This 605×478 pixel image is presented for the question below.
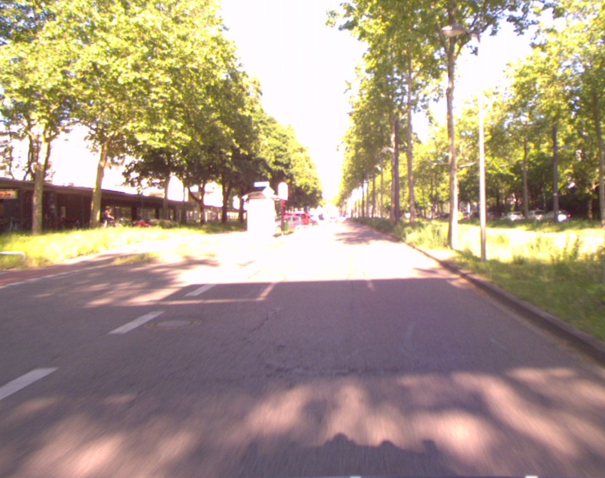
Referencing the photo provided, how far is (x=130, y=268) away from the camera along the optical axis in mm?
16984

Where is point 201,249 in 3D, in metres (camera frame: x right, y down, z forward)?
(-3.92, 0.40, 21.69)

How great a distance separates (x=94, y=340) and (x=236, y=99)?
2706cm

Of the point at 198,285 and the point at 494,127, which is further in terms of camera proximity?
the point at 494,127

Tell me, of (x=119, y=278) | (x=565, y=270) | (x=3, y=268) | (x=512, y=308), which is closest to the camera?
(x=512, y=308)

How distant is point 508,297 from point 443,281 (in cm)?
329

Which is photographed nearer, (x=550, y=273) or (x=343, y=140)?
(x=550, y=273)

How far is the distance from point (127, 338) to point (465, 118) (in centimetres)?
4900

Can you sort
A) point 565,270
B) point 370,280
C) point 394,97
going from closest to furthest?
point 565,270 < point 370,280 < point 394,97

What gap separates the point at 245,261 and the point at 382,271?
615 cm

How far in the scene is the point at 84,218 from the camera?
147ft

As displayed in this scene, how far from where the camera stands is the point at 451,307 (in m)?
8.55

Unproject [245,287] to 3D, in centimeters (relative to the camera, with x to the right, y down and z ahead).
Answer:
(-119, 105, 1197)

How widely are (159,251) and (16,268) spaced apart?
5767 millimetres

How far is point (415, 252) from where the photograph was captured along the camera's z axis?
19502mm

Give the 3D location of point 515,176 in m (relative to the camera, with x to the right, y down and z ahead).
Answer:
(27.79, -8.16, 64.53)

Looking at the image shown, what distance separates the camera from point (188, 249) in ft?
71.9

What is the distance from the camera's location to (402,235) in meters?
25.6

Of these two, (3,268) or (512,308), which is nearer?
(512,308)

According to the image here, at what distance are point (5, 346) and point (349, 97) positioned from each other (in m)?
39.3

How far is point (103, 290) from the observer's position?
12.3m

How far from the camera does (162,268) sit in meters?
16.7

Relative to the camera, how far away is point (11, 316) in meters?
9.49
